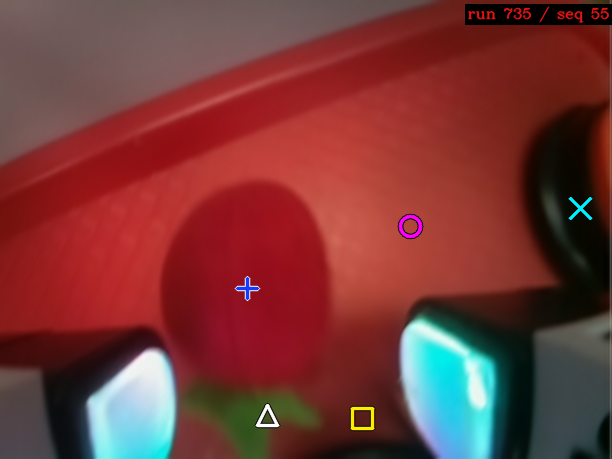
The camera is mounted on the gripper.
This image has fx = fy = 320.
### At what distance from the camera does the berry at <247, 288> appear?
10.7 cm

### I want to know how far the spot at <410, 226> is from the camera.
11.4 cm

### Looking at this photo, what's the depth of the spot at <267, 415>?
10.1 cm

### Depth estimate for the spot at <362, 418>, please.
10.3 cm

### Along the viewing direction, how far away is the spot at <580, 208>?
9.8 cm

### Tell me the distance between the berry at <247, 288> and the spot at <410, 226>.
6.3 cm

